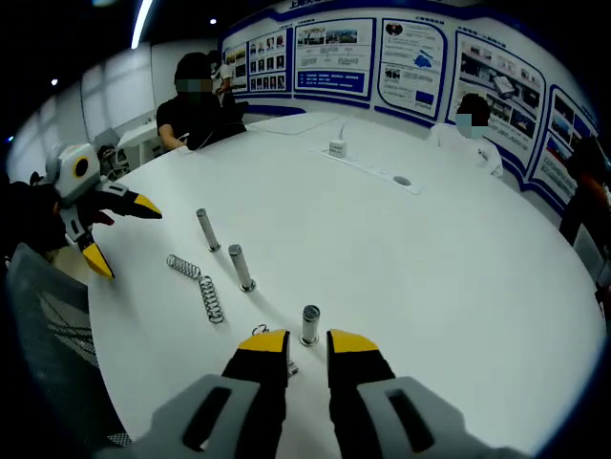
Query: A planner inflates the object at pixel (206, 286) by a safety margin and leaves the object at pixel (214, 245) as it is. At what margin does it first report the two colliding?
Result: 4.7 cm.
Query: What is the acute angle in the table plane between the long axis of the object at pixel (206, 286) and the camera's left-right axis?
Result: 59°.
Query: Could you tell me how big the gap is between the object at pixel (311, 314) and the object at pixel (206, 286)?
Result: 7.4 cm.
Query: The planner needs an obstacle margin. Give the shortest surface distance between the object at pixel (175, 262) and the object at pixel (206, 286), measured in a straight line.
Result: 1.2 cm.
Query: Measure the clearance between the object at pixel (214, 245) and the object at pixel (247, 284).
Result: 6.4 cm.
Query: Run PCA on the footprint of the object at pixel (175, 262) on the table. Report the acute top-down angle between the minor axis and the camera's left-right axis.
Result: 73°.
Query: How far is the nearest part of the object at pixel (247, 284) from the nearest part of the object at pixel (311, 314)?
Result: 6.9 cm.
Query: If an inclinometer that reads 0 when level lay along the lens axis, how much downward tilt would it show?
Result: 42°.
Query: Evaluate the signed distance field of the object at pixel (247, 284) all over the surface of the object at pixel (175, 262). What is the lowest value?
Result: 5.3 cm.
